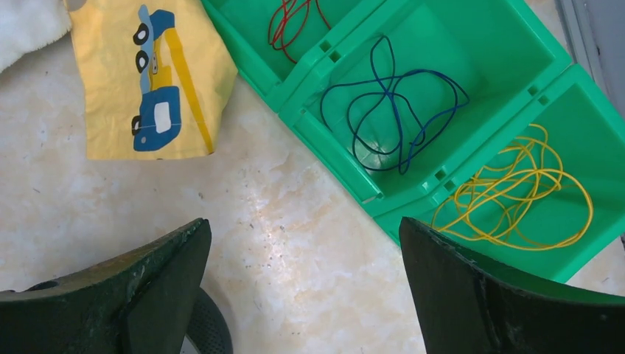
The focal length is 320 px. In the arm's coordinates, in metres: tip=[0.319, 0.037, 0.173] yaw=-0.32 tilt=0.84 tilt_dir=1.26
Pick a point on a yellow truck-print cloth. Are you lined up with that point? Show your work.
Yellow truck-print cloth: pixel (157, 68)
Where the gripper would land if lowered straight down: (308, 195)
Offset right in the image ≈ -0.117 m
Offset up in the image ≈ 0.102 m
Image right, in the arm's axes = (cos(yaw), sin(yaw)) = (cos(-0.32), sin(-0.32)) = (0.949, -0.315)
Image up, in the arm's axes = (-sin(yaw), cos(yaw)) = (0.315, 0.949)
Move = offset right * image right + offset up * image up = -0.117 * (0.949, -0.315) + 0.102 * (0.315, 0.949) = (-0.079, 0.134) m
Goal = tip + move = (0.319, 0.037) + (-0.079, 0.134) = (0.240, 0.171) m
Length of the move = sqrt((-0.079)^2 + 0.134^2) = 0.156 m
Lined up (within 0.02 m)? 0.156 >= 0.02, so no
